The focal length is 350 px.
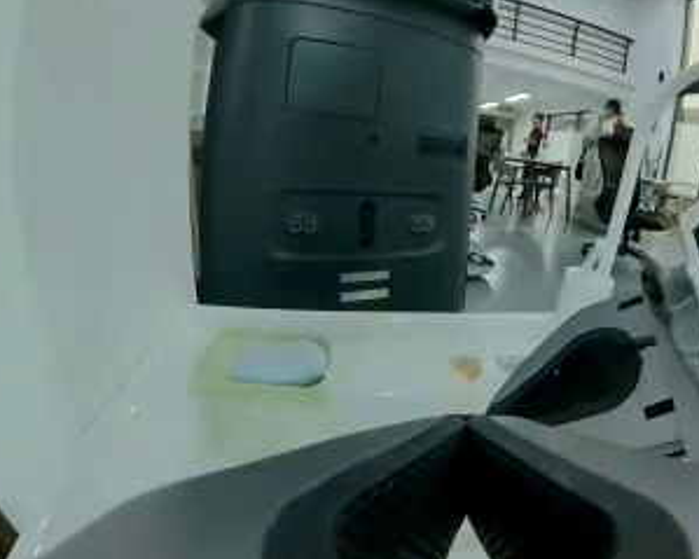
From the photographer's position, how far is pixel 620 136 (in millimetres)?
2037

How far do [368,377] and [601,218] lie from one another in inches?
104.90

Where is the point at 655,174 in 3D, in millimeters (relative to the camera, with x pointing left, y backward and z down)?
(-4784, -4079, -1666)

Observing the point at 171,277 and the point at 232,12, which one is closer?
the point at 171,277

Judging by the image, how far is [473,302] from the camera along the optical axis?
1787 mm

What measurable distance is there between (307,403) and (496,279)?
199.6 centimetres

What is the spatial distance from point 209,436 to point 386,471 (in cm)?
27.6

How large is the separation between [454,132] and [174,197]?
0.504 meters

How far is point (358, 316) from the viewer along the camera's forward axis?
1.338 ft

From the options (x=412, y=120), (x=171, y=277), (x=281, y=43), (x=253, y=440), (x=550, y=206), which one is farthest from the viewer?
(x=550, y=206)

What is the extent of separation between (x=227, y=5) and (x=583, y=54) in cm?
629.3

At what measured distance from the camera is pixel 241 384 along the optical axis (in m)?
0.310

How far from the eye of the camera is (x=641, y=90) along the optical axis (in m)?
3.982

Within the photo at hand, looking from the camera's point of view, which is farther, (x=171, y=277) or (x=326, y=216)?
(x=326, y=216)

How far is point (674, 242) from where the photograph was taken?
10.6cm

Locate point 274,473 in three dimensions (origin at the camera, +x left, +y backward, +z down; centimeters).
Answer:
(1.8, -7.7, 4.3)

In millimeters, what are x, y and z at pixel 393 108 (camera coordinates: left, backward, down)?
(-67, -581, -300)

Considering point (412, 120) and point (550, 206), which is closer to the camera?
point (412, 120)

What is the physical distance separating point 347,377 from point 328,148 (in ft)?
1.304

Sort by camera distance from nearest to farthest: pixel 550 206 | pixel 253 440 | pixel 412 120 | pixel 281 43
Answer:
pixel 253 440, pixel 281 43, pixel 412 120, pixel 550 206

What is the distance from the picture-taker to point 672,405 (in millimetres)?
97

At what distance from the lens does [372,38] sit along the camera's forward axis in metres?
0.525

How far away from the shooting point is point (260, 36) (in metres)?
0.510
